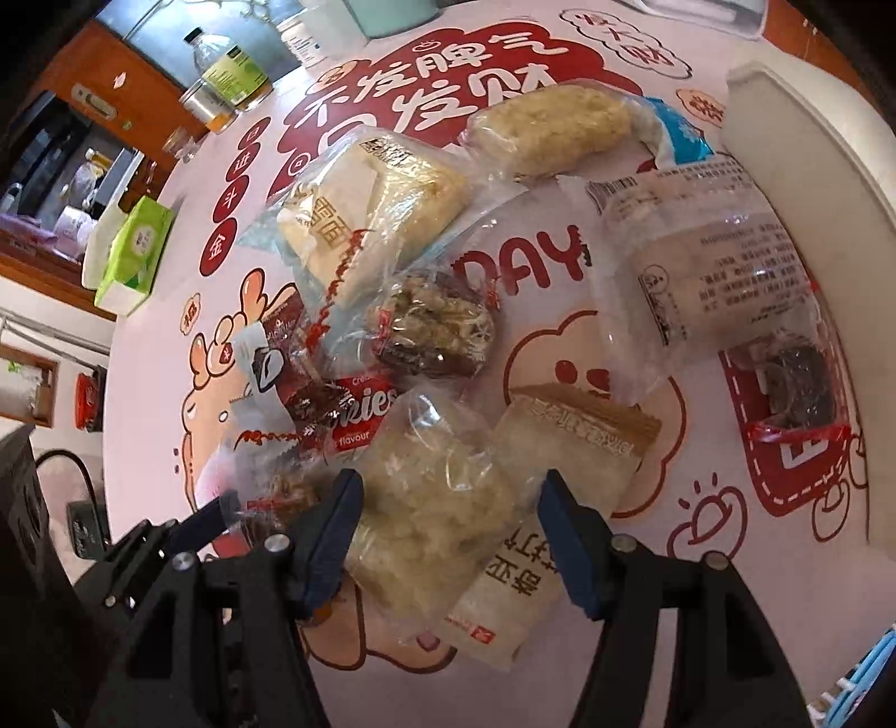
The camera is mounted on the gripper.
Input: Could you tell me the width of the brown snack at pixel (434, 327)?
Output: roughly 5.2 centimetres
